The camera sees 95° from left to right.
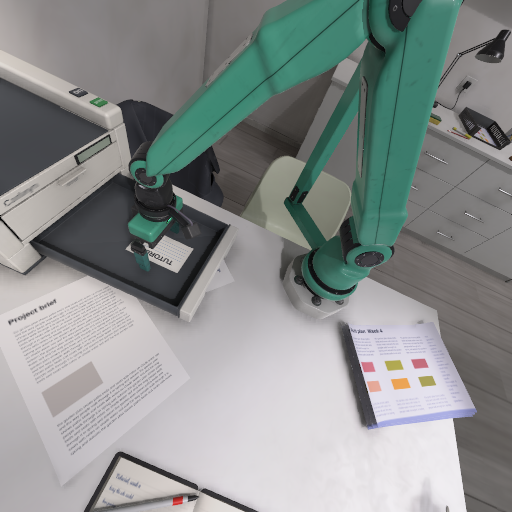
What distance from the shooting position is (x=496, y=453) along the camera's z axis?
129.5 centimetres

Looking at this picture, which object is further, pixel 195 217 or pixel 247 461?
pixel 195 217

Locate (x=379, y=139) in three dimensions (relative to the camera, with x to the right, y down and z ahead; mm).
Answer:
(135, -128, 257)

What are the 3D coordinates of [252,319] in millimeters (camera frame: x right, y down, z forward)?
(-8, 147, 541)

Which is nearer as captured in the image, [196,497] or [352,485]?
[196,497]

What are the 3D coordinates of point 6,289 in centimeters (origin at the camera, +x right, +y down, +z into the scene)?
(-46.8, 6.3, 44.0)

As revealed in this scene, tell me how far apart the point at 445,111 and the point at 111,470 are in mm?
2566

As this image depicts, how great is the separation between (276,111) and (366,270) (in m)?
2.273

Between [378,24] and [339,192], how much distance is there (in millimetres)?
794

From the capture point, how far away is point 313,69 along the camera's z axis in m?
0.215

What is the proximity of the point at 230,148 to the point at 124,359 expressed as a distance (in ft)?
6.712

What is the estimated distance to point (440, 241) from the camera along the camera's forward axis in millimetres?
2071

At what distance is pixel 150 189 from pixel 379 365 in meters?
0.626

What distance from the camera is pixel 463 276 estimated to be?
2058 mm

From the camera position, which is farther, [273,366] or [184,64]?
[184,64]

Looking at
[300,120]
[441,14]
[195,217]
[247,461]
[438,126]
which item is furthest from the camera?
[300,120]

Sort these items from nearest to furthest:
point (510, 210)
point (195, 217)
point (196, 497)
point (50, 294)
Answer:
1. point (196, 497)
2. point (50, 294)
3. point (195, 217)
4. point (510, 210)

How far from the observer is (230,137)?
7.246ft

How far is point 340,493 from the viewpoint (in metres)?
0.415

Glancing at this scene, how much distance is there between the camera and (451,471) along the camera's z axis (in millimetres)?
485

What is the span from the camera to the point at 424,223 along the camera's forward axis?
1.995 m

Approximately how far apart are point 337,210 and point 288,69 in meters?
0.816

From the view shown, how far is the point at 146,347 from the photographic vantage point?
45.2 cm
